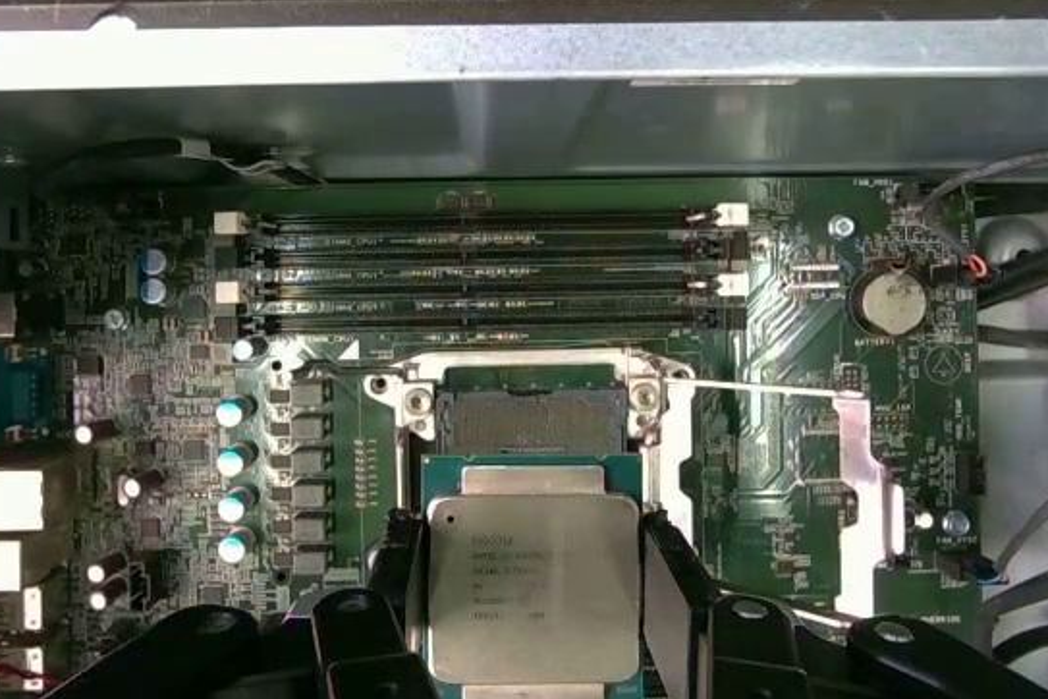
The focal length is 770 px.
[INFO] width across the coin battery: 2.3 cm
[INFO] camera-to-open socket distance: 23.8 cm
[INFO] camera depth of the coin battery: 23.6 cm
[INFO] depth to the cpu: 15.0 cm
